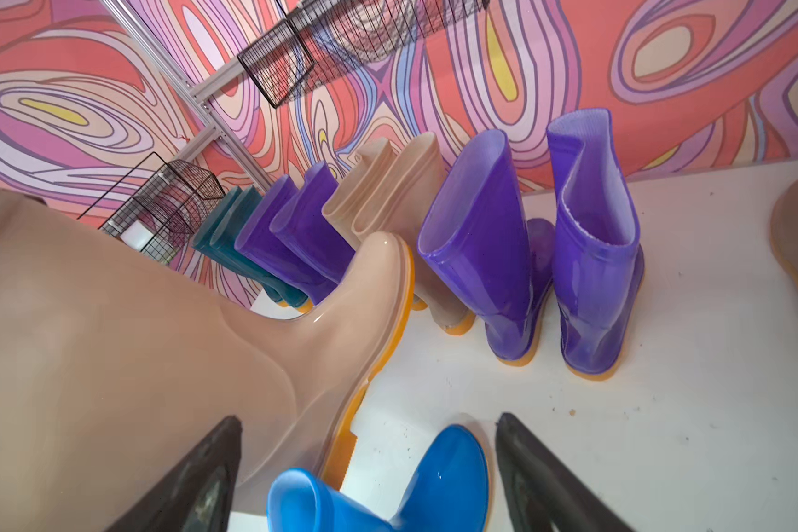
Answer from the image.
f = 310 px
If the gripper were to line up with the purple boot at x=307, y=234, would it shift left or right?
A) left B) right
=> A
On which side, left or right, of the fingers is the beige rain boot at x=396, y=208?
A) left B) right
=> B
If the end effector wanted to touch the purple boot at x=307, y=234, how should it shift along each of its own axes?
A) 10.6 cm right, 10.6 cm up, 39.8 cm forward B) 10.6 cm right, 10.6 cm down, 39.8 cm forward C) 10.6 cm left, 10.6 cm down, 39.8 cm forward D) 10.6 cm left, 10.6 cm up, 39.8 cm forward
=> C
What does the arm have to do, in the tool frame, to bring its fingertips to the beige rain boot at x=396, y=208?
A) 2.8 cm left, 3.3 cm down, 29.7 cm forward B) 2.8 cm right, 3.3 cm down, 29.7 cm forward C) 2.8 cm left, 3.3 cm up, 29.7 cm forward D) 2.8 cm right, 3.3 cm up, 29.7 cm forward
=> B
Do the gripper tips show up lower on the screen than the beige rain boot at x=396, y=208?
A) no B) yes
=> B
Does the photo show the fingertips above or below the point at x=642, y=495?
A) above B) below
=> A
